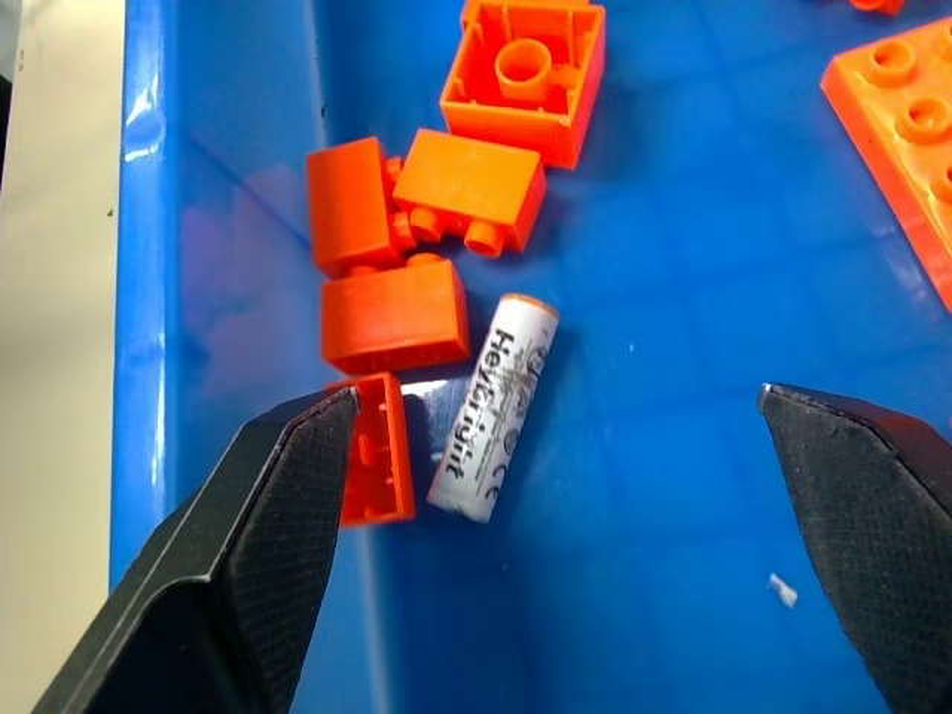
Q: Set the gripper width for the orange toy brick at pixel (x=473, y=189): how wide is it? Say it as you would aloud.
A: One inch
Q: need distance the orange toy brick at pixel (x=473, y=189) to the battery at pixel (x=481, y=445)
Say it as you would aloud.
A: Two inches
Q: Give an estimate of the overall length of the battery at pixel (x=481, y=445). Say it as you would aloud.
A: Two inches
